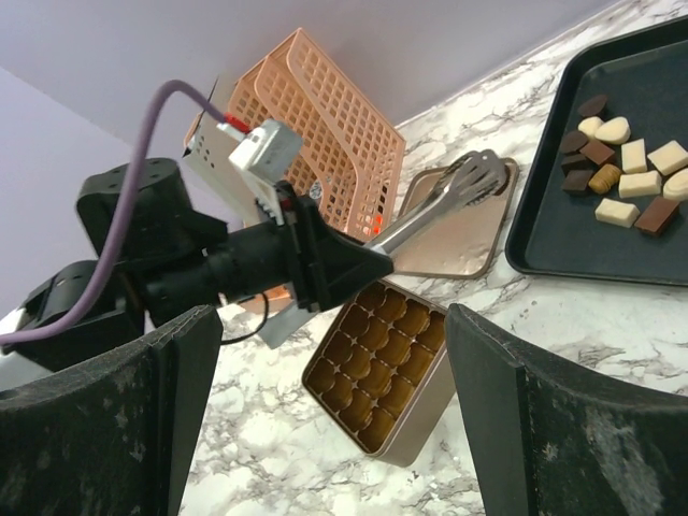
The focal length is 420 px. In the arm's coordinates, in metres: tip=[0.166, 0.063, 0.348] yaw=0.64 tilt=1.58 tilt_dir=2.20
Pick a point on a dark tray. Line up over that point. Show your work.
Dark tray: at (557, 239)
Going straight down, the gripper lands at: (618, 487)
Gap right in the picture ~ 0.038 m, ignoring height (the point only appears left of the landing spot because of the viewpoint)
Gap up in the picture ~ 0.251 m
Picture right, in the arm's axes = (cos(yaw), sin(yaw)) = (cos(0.64), sin(0.64)) = (0.802, 0.597)
Picture up, in the arm's axes = (-sin(yaw), cos(yaw)) = (-0.597, 0.802)
Move = gap right * picture right + gap up * picture up = 0.038 * (0.802, 0.597) + 0.251 * (-0.597, 0.802) = (-0.119, 0.224) m
Target = tip + move = (0.166, 0.063) + (-0.119, 0.224) = (0.047, 0.287) m
Distance to move = sqrt((-0.119)**2 + 0.224**2) = 0.254 m
Lined up to begin with (within 0.02 m)? 0.254 >= 0.02, so no
